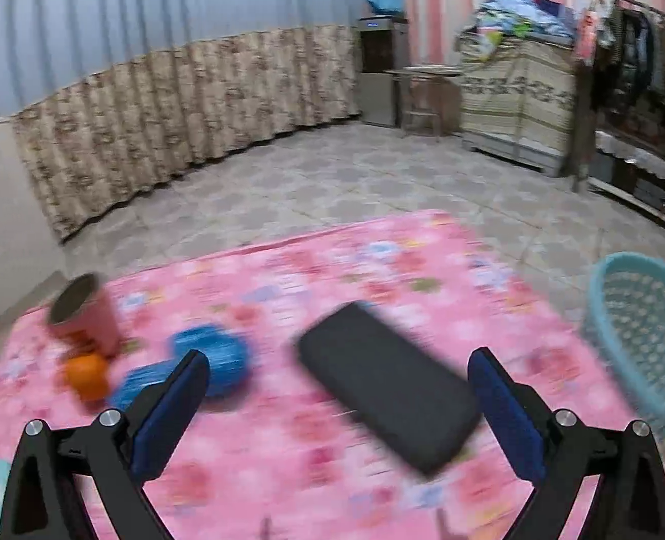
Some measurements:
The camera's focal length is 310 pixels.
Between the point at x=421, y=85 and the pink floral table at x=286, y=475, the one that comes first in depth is the pink floral table at x=286, y=475.
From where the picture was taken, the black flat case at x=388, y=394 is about 207 millimetres away.
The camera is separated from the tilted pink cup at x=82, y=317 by 219 millimetres.
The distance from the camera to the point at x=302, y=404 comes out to 221 millimetres.
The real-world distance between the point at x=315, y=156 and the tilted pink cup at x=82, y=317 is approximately 2000 millimetres.
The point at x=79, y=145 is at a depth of 1395 millimetres.
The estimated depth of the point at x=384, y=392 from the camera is 209 millimetres.
